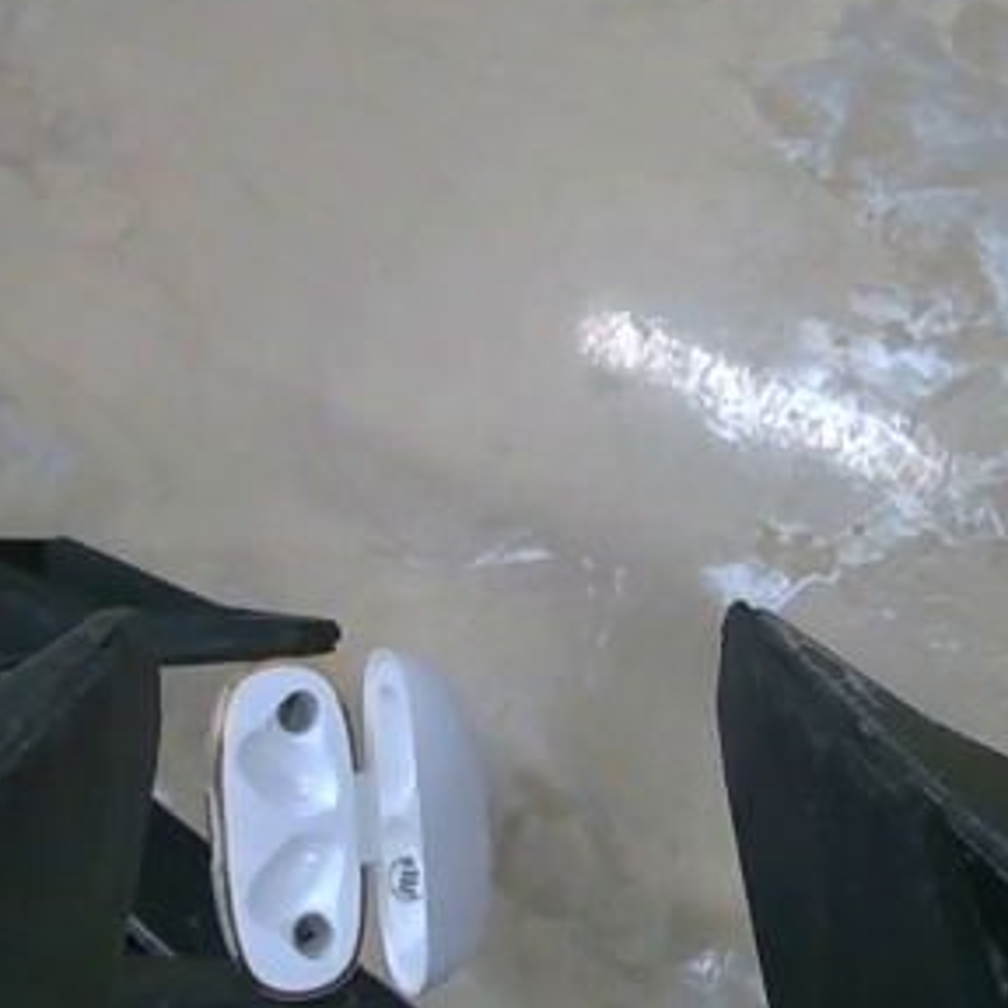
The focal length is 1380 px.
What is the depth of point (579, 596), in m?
0.37
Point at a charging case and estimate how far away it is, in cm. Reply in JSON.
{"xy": [330, 827], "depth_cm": 21.8}
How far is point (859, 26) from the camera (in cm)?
37.4
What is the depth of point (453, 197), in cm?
42.7
